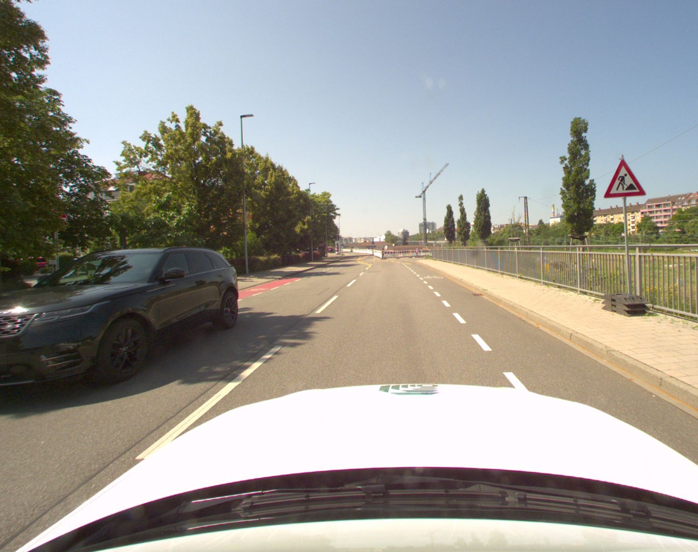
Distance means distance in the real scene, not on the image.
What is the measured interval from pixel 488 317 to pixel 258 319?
5.14 meters

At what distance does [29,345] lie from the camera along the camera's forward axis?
473cm

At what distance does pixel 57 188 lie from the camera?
10109 millimetres

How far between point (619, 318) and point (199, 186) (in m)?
23.7

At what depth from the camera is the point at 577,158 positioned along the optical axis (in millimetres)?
12073

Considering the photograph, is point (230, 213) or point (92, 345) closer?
point (92, 345)

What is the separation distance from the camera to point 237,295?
8055mm

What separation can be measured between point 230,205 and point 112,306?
19568 millimetres

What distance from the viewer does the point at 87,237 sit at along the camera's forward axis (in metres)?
20.6

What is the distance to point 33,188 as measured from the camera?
10316 millimetres

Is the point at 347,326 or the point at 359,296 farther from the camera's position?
the point at 359,296

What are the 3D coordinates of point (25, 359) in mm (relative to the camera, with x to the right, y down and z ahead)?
(-3548, 888, 4751)

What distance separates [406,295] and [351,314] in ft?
12.1

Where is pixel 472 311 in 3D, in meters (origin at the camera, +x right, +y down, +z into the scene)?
(2.93, 0.84, 8.27)

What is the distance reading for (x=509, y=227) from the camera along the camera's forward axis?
19181 millimetres

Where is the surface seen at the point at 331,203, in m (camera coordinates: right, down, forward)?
(-3.34, -15.51, 78.73)

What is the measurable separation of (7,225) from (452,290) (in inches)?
466

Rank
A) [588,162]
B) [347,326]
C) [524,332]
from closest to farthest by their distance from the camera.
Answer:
[524,332], [347,326], [588,162]

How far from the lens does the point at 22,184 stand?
1005 centimetres

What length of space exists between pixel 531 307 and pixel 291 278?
53.5 ft

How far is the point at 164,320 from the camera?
5.75m

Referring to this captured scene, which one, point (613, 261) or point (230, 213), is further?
point (230, 213)

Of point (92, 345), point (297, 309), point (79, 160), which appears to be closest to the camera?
point (92, 345)
